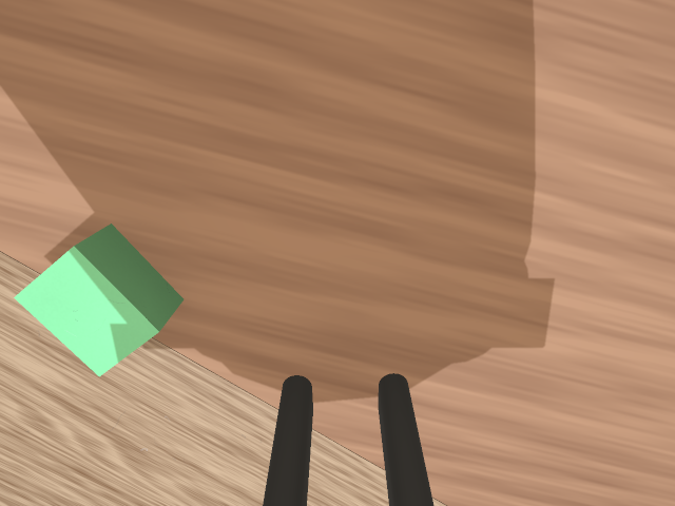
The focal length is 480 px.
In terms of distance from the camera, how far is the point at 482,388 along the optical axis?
152 mm

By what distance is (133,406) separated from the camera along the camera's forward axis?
0.518 feet

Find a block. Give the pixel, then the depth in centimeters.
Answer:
(101,299), 12.3 centimeters

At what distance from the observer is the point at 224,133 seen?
127mm

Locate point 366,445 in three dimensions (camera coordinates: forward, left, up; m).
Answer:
(0.161, -0.010, -0.065)

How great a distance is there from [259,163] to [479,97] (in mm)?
60

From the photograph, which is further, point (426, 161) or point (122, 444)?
point (122, 444)

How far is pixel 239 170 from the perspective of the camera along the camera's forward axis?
130mm

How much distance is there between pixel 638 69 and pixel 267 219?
10.2 cm

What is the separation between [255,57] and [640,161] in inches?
4.07

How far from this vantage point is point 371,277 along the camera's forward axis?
0.140 meters

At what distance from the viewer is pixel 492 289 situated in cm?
14.0

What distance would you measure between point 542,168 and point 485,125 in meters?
0.019

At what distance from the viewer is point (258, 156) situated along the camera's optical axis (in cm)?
12.9

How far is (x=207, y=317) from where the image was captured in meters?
0.146

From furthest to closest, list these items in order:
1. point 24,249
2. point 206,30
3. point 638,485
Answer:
point 638,485 > point 24,249 > point 206,30

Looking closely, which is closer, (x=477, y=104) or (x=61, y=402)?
(x=477, y=104)

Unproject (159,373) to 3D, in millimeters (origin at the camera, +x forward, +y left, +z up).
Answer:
(153, 57, -39)
